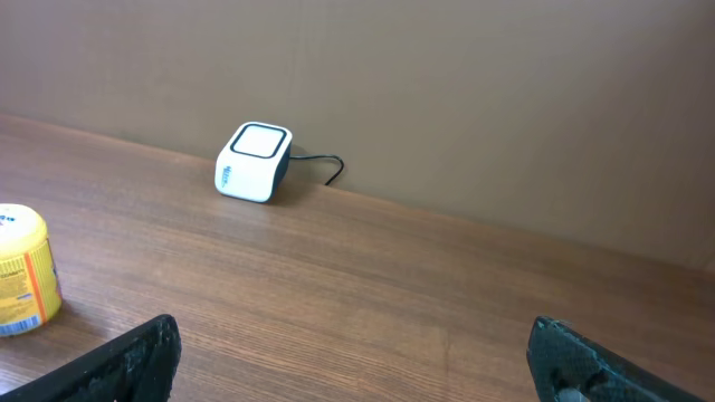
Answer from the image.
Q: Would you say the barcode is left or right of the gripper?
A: Left
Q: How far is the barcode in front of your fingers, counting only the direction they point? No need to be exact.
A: 14cm
